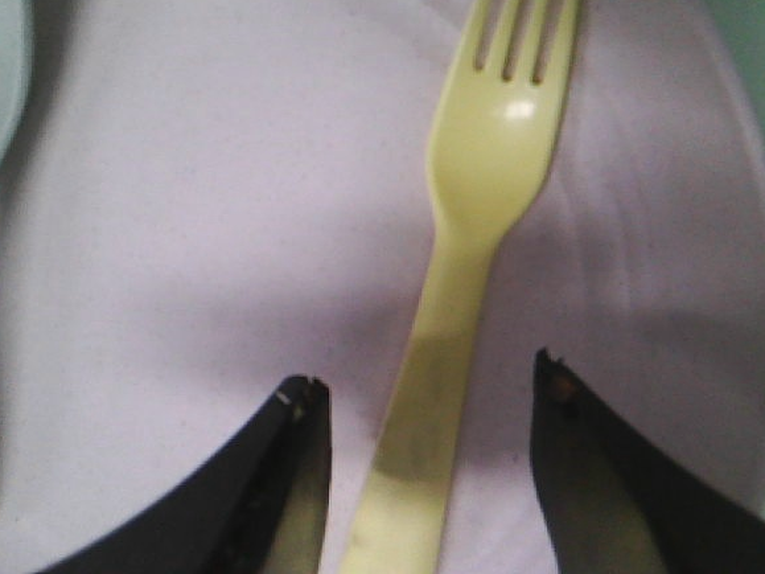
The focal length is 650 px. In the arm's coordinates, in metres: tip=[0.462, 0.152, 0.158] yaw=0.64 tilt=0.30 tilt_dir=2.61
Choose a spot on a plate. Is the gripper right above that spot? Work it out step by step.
Plate: at (221, 230)
Spot straight below the gripper: (443, 379)
Error right in the image ~ -0.048 m
Error up in the image ~ 0.033 m
Image right, in the arm's axes = (cos(yaw), sin(yaw)) = (cos(0.64), sin(0.64)) = (0.802, 0.597)
Image up, in the arm's axes = (-sin(yaw), cos(yaw)) = (-0.597, 0.802)
Move = error right * image right + error up * image up = -0.048 * (0.802, 0.597) + 0.033 * (-0.597, 0.802) = (-0.058, -0.002) m
New position = tip + move = (0.462, 0.152) + (-0.058, -0.002) = (0.404, 0.150) m
Length of the move = sqrt((-0.058)**2 + (-0.002)**2) = 0.058 m
Lined up (within 0.02 m)? 0.058 >= 0.02, so no
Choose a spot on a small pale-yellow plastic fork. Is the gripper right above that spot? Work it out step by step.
Small pale-yellow plastic fork: at (500, 111)
Spot straight below the gripper: (443, 379)
Error right in the image ~ 0.013 m
Error up in the image ~ 0.056 m
Image right, in the arm's axes = (cos(yaw), sin(yaw)) = (cos(0.64), sin(0.64)) = (0.802, 0.597)
Image up, in the arm's axes = (-sin(yaw), cos(yaw)) = (-0.597, 0.802)
Move = error right * image right + error up * image up = 0.013 * (0.802, 0.597) + 0.056 * (-0.597, 0.802) = (-0.023, 0.053) m
New position = tip + move = (0.462, 0.152) + (-0.023, 0.053) = (0.439, 0.205) m
Length of the move = sqrt((-0.023)**2 + 0.053**2) = 0.058 m
Lined up (within 0.02 m)? 0.058 >= 0.02, so no
